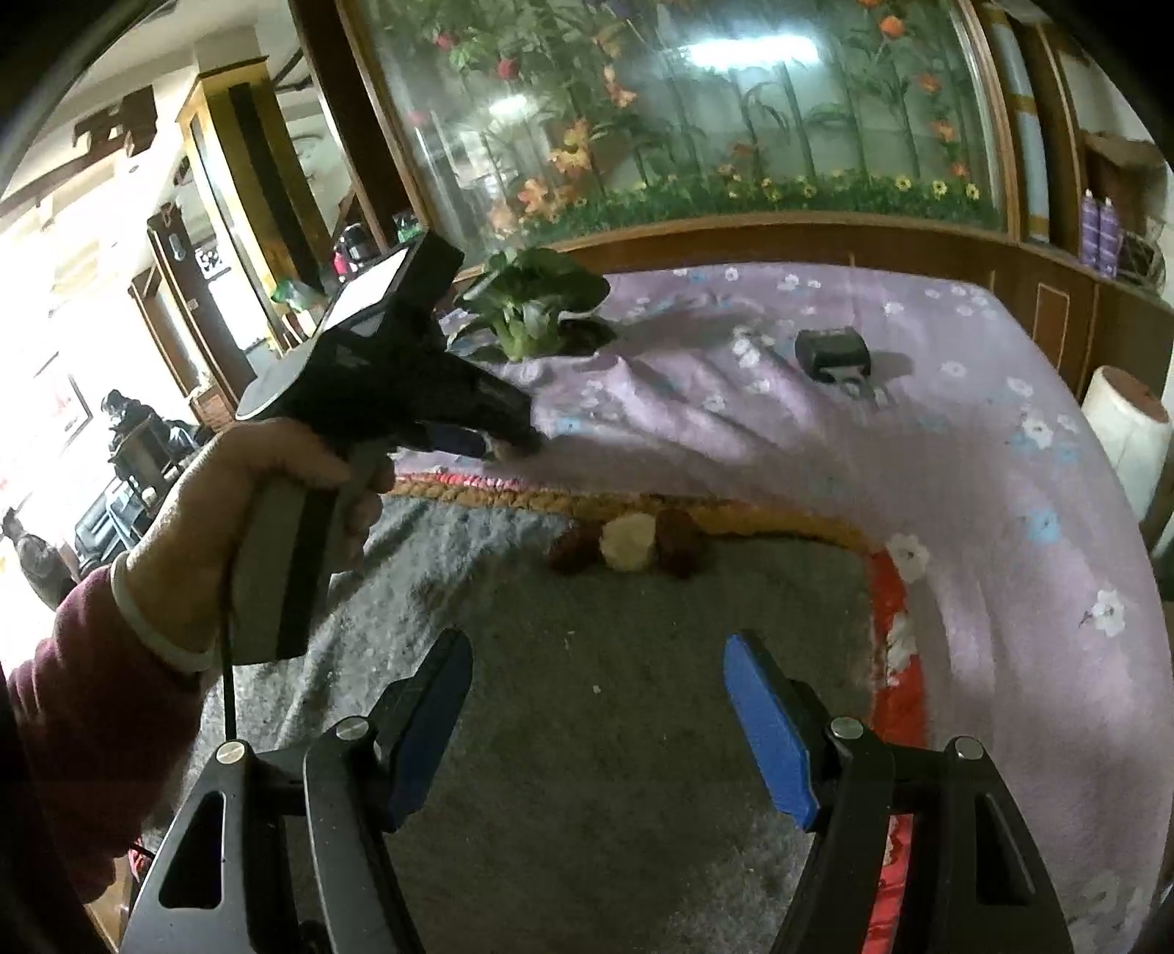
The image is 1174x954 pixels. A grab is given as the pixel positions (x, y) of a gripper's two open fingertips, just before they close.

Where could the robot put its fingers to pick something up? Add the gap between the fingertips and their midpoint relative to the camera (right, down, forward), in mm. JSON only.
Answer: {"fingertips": [[616, 604], [641, 500]], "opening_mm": 61, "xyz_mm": [17, 11, 197]}

